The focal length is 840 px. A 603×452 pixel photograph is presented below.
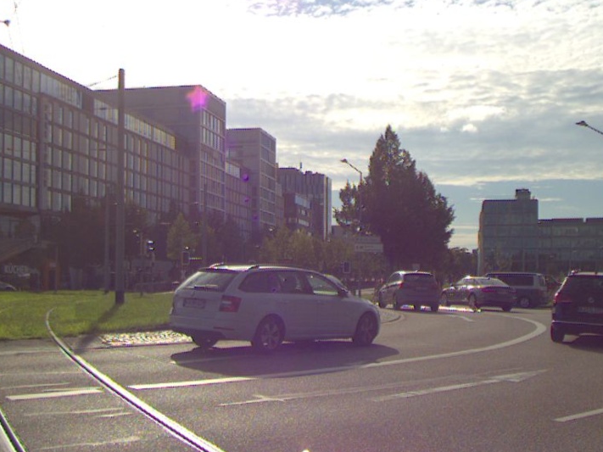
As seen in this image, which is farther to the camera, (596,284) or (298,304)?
(596,284)

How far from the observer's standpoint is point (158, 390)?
9.08 metres

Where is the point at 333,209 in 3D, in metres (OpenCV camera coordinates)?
(2.97, -1.51, 78.65)

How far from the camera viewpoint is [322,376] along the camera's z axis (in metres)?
10.8

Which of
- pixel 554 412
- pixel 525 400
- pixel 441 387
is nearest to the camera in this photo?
pixel 554 412

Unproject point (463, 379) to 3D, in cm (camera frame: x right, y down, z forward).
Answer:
(202, 185, 1052)

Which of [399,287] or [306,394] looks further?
[399,287]

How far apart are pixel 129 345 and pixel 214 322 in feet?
4.97

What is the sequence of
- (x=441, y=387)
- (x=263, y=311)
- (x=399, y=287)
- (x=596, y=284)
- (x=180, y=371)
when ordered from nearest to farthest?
(x=441, y=387) < (x=180, y=371) < (x=263, y=311) < (x=596, y=284) < (x=399, y=287)

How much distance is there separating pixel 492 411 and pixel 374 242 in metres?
57.4

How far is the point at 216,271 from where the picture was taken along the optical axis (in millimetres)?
13433

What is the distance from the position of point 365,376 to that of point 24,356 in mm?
4918

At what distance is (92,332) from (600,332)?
11.2 metres

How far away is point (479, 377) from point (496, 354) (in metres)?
2.89

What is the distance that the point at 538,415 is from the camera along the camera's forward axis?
8.18m

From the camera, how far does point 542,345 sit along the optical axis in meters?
15.2

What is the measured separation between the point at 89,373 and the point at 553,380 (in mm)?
5887

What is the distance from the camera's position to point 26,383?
31.0 ft

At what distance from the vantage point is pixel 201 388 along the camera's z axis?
9.31m

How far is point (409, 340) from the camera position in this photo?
51.3 feet

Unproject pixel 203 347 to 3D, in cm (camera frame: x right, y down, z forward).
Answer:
(-162, 191, 1362)

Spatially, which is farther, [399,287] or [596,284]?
[399,287]

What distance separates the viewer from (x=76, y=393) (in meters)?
9.04
